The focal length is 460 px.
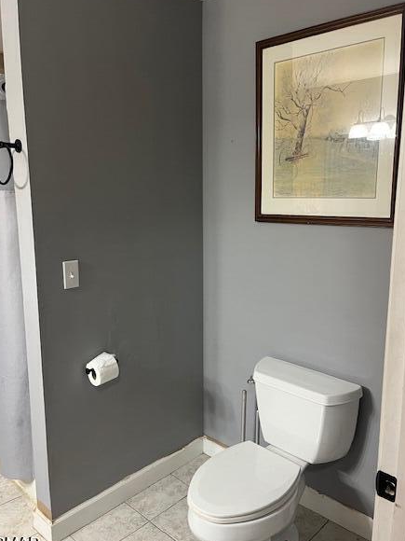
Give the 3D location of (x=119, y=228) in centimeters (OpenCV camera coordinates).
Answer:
(-37, -18, 203)

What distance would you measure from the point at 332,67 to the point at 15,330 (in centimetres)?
172

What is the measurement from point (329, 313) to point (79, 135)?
1275 millimetres

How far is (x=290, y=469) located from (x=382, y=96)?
1.45m

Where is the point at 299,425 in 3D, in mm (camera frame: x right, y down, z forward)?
(394, 631, 1858)

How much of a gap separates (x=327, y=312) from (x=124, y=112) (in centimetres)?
123

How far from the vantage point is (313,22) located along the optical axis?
6.09 feet

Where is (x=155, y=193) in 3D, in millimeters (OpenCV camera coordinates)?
(-221, -364, 2162)

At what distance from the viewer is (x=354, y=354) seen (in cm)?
191

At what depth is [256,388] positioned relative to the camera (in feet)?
6.68

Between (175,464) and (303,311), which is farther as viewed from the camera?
(175,464)

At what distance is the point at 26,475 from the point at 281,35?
228 centimetres

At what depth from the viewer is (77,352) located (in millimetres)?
1942

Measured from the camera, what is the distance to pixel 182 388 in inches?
96.8

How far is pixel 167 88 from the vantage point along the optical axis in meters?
2.14

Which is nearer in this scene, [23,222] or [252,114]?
[23,222]

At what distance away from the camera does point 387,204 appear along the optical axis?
5.67 ft

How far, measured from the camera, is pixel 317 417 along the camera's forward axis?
5.91 ft

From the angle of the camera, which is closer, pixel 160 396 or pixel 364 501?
pixel 364 501

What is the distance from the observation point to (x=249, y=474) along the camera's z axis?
174 cm

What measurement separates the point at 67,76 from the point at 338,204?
119 centimetres
